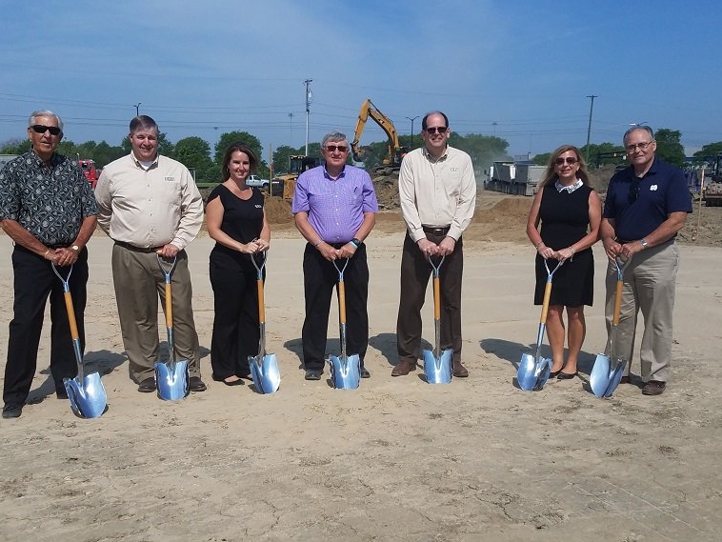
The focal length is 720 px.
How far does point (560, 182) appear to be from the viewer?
5.69 meters

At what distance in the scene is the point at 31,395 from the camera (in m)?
5.36

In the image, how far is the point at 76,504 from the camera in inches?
141

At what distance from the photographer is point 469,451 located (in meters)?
4.29

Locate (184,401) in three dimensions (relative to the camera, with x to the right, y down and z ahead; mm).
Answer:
(-1288, 952, 5230)

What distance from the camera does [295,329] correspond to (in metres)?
7.74

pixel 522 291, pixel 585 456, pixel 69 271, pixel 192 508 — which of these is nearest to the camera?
pixel 192 508

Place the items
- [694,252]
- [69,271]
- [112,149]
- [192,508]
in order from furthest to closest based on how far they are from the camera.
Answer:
1. [112,149]
2. [694,252]
3. [69,271]
4. [192,508]

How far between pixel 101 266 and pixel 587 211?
8.88 m

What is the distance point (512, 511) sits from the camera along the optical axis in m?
3.53

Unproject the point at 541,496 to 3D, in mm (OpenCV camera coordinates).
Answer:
(934, 1168, 3704)

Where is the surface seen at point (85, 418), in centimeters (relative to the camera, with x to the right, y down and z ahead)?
(-187, 100, 486)

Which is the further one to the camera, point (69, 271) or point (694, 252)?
point (694, 252)

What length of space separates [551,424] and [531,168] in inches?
1347

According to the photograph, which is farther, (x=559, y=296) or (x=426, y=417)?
(x=559, y=296)

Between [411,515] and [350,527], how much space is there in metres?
0.31

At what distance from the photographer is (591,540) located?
3269 mm

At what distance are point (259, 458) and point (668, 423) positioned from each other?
2736 millimetres

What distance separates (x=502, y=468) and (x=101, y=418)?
2.69 meters

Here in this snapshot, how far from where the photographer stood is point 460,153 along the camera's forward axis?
5783 mm

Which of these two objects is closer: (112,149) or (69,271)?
(69,271)

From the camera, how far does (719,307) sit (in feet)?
28.6

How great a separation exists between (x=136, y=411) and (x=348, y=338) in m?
1.72
